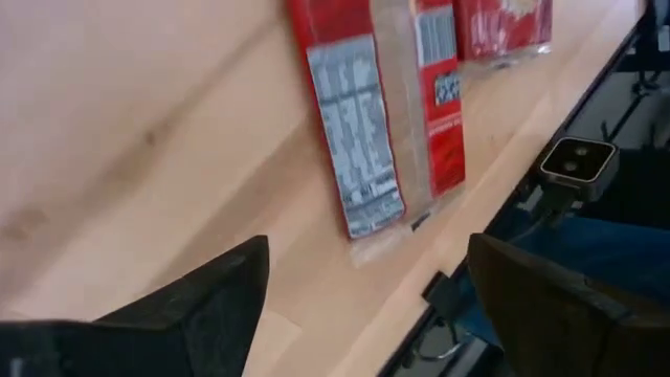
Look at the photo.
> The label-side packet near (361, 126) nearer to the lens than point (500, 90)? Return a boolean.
True
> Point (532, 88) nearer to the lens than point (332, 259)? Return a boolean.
False
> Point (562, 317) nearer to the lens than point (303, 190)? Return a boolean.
True
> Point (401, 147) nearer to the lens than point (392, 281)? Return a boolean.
True
